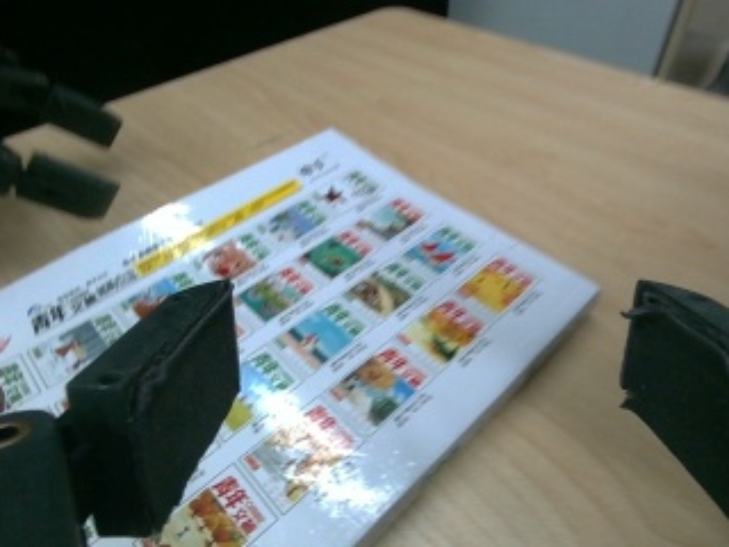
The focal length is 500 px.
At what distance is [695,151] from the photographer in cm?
32.0

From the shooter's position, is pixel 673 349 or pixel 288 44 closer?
pixel 673 349

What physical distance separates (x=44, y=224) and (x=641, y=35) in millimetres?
1499

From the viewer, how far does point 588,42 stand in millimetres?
1398

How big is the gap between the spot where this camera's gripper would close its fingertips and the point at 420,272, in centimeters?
11.3

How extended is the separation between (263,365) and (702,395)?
0.152 meters

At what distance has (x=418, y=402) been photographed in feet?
0.583

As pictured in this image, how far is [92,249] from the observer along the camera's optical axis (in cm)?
24.2

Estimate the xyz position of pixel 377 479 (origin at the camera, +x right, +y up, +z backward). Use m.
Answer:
(0.004, -0.067, -0.159)

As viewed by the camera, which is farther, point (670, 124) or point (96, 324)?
point (670, 124)

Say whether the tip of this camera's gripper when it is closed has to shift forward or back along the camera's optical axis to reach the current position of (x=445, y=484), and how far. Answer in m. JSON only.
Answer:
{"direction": "forward", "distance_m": 0.062}

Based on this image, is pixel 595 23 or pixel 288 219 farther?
pixel 595 23

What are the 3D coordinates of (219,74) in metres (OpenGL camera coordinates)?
(-0.128, 0.177, -0.443)

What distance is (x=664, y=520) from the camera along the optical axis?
160mm

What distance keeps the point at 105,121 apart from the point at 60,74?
1.106 meters

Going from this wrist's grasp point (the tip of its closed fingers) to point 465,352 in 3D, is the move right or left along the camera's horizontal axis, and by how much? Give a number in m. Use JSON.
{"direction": "right", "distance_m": 0.026}

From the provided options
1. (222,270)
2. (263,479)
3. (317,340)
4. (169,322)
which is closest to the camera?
(169,322)

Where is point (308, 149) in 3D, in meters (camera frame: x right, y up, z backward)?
(-0.033, 0.075, -0.301)

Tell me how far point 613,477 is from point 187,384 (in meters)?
0.161

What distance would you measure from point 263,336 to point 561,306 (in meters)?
0.125

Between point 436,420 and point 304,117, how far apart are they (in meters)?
0.276

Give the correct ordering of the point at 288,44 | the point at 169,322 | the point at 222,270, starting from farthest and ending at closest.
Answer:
1. the point at 288,44
2. the point at 222,270
3. the point at 169,322

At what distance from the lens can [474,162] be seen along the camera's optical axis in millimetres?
322

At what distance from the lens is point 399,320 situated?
0.205 metres

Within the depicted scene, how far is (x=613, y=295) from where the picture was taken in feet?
0.764

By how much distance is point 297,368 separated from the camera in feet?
0.629

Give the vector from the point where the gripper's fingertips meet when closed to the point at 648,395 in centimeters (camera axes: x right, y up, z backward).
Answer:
(3.7, -1.3, 2.6)
